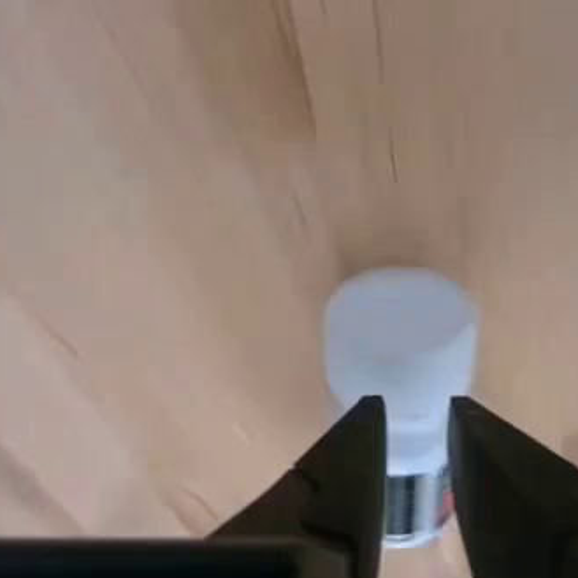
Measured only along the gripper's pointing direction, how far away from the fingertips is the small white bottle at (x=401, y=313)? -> 1.9 cm
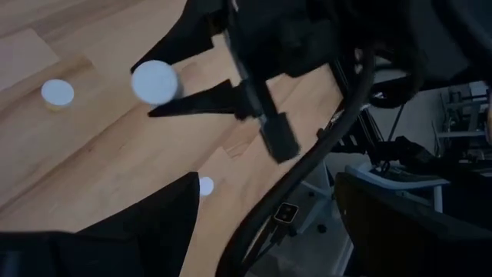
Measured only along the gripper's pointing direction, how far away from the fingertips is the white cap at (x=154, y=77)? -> 9.6 cm
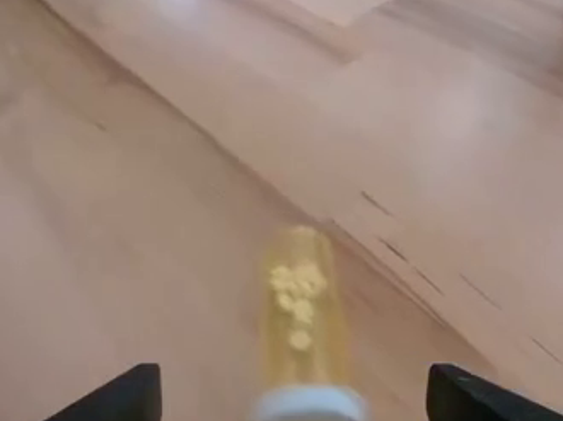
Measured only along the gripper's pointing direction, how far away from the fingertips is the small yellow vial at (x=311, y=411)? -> 1.9 cm
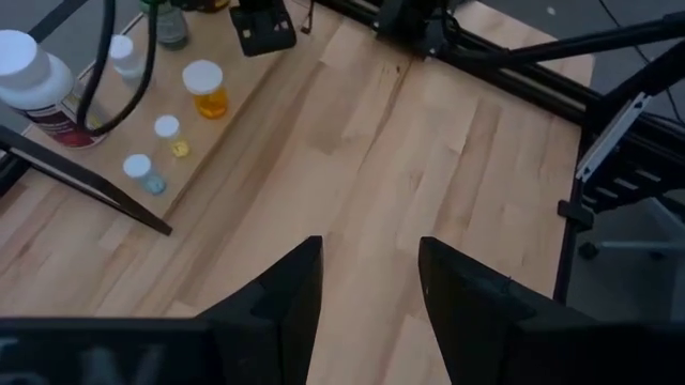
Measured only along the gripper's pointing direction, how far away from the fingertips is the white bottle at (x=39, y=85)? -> 24.5 cm
